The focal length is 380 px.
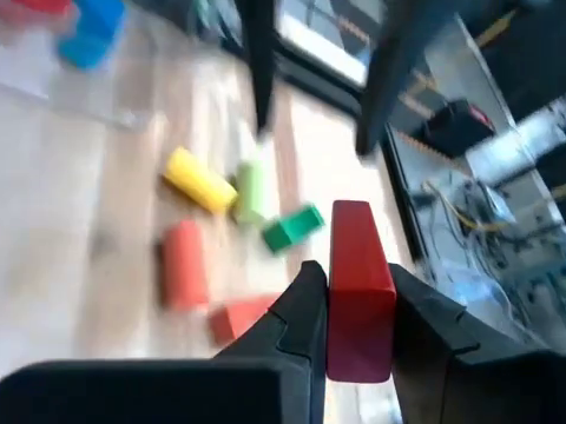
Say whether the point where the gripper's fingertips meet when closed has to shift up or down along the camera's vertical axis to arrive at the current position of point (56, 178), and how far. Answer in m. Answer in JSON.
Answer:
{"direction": "up", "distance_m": 0.044}

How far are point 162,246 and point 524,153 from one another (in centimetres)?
340.8

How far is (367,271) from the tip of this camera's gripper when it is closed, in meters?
0.014

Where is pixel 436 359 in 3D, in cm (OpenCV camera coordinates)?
(2.8, 2.7, 6.8)

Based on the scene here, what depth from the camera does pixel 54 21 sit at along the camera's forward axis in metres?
0.353

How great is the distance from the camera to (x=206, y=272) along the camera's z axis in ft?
1.081

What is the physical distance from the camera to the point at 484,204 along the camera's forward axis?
2.741 m

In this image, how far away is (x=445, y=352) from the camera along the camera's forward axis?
6.4 cm

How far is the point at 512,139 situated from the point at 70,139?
357.2cm

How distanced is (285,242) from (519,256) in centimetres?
283.8

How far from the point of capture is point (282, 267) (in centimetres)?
38.1

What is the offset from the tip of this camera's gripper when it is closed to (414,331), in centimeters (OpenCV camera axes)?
(0.7, 0.6, -2.9)

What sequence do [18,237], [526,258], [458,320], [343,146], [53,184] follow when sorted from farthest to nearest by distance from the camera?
[526,258], [343,146], [53,184], [18,237], [458,320]

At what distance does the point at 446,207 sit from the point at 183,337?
2.483 metres

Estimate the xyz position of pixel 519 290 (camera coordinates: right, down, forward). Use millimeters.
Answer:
(1675, 556, 2565)

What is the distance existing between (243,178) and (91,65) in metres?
0.163

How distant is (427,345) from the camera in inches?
2.81

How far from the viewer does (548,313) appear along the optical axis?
2.350 metres

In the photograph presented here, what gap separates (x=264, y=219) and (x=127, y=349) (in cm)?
15.6

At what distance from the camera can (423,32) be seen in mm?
136

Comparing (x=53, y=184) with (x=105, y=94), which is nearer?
(x=53, y=184)

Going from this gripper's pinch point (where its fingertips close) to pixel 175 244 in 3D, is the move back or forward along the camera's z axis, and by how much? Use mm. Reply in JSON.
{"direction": "forward", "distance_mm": 199}

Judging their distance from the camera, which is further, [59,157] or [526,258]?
[526,258]

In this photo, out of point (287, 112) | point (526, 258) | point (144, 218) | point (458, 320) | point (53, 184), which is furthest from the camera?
point (526, 258)

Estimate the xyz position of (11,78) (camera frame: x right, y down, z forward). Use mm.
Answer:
(-203, -100, 307)

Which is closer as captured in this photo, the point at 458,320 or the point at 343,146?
the point at 458,320

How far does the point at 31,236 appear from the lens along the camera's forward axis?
10.44 inches
